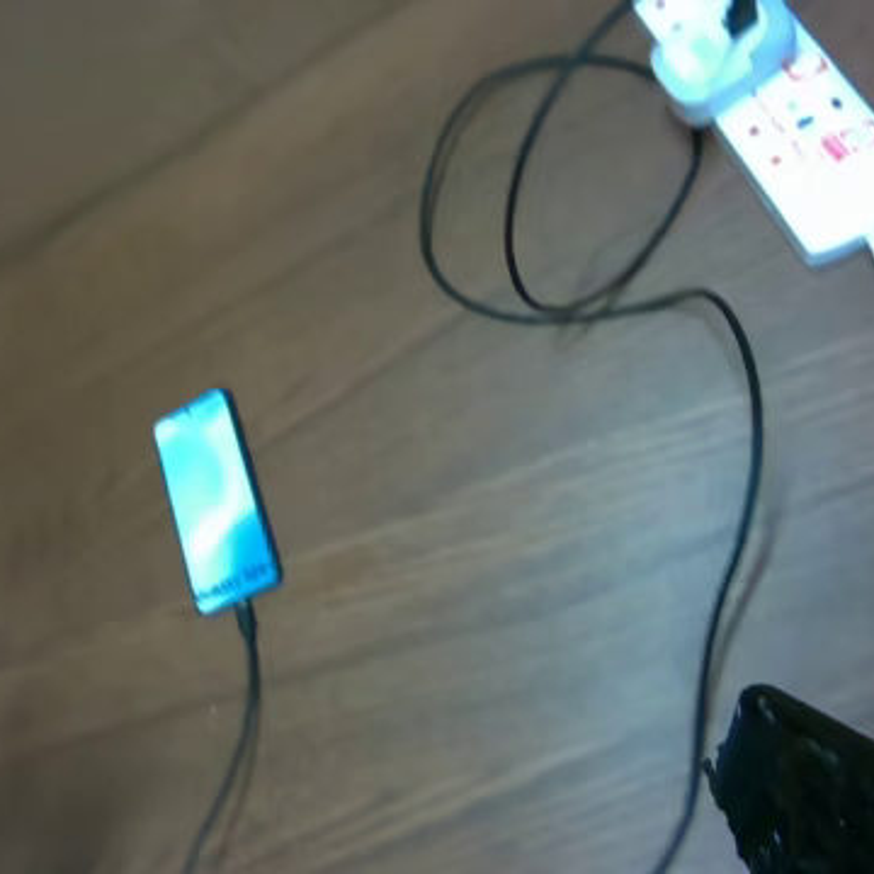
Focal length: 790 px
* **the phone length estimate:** 15.7 centimeters
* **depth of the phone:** 59.6 centimeters
